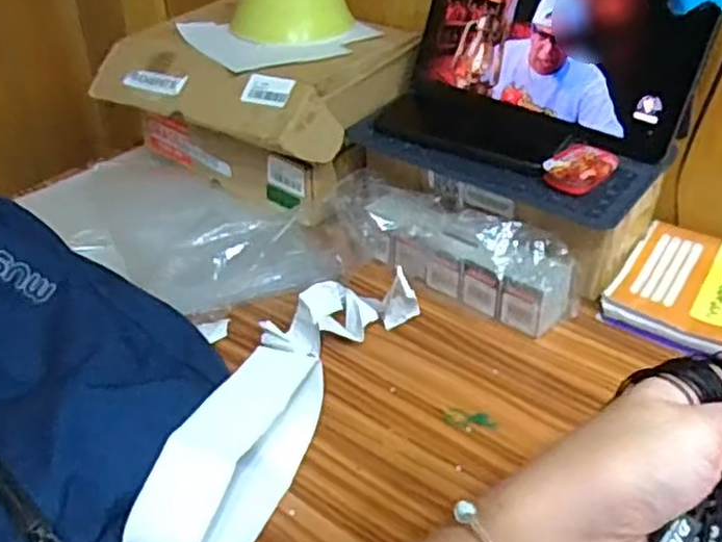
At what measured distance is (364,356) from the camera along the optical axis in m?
0.627

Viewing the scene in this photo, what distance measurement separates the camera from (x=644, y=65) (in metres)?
0.652

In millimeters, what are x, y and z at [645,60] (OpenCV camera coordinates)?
(247, -183, 651)

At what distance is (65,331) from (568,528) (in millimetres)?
408

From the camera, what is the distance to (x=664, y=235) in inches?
28.88

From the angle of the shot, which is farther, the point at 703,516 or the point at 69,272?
the point at 69,272

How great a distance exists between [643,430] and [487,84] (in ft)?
1.745

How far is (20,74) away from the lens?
108.0 centimetres

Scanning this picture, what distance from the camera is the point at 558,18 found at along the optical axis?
68.6 centimetres

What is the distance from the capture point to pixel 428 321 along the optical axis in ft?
2.181

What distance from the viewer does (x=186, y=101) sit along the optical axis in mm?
729

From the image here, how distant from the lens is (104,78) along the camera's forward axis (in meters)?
0.789

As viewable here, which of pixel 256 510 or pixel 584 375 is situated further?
pixel 584 375

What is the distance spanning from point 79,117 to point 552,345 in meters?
0.868

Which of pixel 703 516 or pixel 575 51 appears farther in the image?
pixel 575 51

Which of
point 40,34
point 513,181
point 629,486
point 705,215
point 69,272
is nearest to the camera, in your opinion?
point 629,486

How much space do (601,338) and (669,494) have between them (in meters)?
0.407

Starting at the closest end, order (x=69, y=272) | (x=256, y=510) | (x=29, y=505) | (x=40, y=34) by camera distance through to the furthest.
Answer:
(x=29, y=505), (x=256, y=510), (x=69, y=272), (x=40, y=34)

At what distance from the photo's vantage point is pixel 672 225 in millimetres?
747

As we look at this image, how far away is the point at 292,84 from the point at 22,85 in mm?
600

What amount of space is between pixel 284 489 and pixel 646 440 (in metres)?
0.321

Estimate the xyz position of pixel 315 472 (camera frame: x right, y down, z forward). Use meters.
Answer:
(-0.032, 0.144, 0.537)

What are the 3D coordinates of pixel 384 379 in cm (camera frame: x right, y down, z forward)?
(1.9, 8.8, 61.0)
